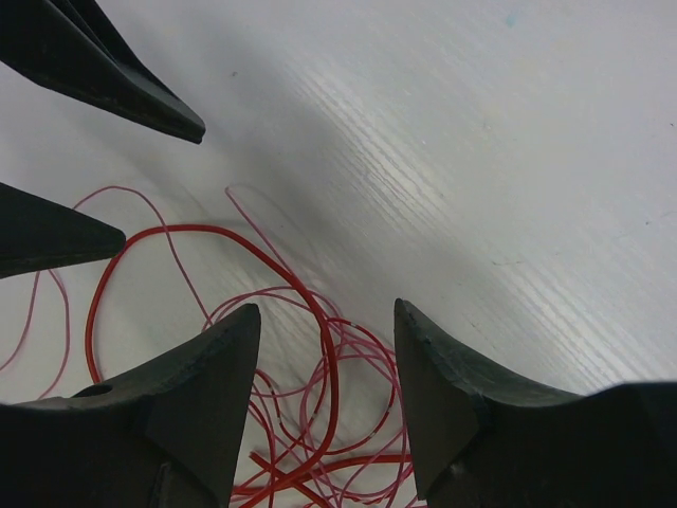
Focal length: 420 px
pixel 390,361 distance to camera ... 7 in
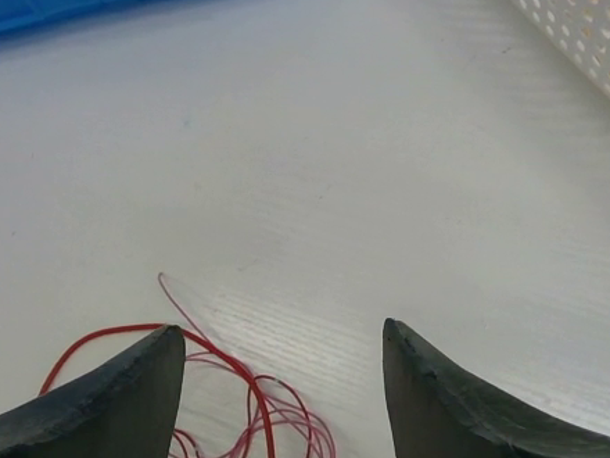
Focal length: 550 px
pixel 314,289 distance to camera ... 11 in
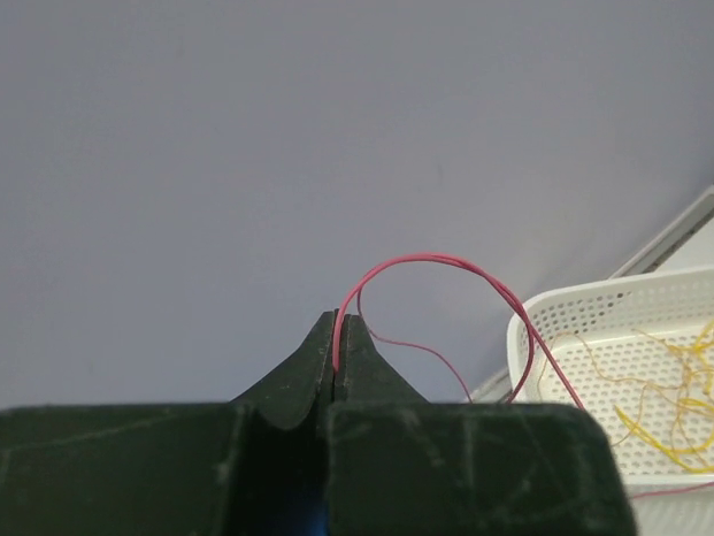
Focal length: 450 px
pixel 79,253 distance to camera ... 11 in
